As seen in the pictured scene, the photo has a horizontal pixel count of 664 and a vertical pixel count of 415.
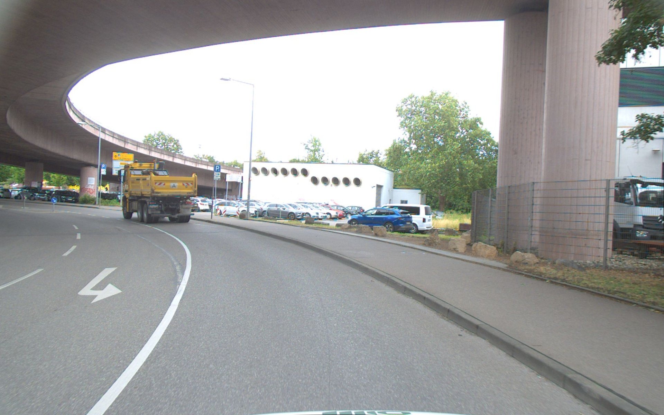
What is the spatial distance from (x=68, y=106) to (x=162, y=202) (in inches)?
961

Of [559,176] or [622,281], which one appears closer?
[622,281]

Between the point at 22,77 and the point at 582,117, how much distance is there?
2928 centimetres

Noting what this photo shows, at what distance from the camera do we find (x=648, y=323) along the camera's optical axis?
265 inches

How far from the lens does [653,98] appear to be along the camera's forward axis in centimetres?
4264

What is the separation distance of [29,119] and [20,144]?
11.5ft

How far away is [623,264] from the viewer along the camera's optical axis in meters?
13.7

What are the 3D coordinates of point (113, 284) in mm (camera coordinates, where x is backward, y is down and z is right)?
(-10126, 1379, -4053)

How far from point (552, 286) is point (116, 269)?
896 centimetres

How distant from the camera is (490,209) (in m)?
21.0

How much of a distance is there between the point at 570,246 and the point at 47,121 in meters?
51.5

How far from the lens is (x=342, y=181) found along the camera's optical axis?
246ft

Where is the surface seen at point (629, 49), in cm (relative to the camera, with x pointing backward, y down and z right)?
(-927, -244, 486)

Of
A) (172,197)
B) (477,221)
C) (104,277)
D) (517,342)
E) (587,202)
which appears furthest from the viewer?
(172,197)

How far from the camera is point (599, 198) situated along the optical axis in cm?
1539

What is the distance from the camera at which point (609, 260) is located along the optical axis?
49.3ft

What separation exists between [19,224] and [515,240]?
1002 inches

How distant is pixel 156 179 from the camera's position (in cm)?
2989

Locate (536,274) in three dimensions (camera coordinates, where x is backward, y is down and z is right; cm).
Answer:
(-1112, 133, 396)

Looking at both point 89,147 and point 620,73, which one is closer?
point 620,73

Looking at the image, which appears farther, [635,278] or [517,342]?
[635,278]

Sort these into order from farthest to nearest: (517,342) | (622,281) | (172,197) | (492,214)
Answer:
(172,197) → (492,214) → (622,281) → (517,342)

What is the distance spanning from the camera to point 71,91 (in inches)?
1663
